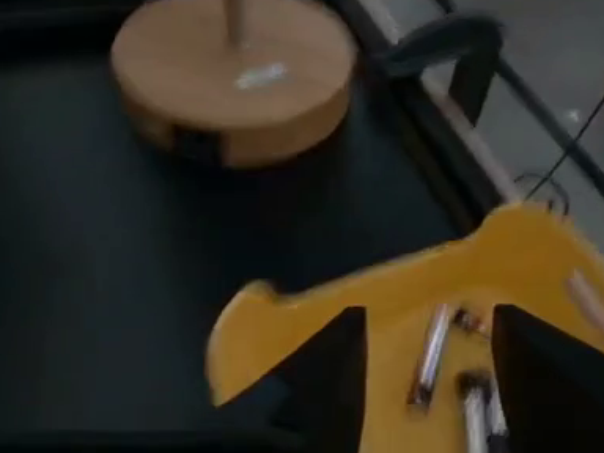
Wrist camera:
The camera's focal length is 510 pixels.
| range to the yellow bin near x=530, y=288 | 22.3 centimeters |
| range to the point at x=25, y=145 | 30.8 centimeters |
| range to the point at x=69, y=169 | 29.9 centimeters |
| range to the point at x=349, y=394 | 7.9 centimeters |
| range to the point at x=491, y=132 | 150.6 centimeters |
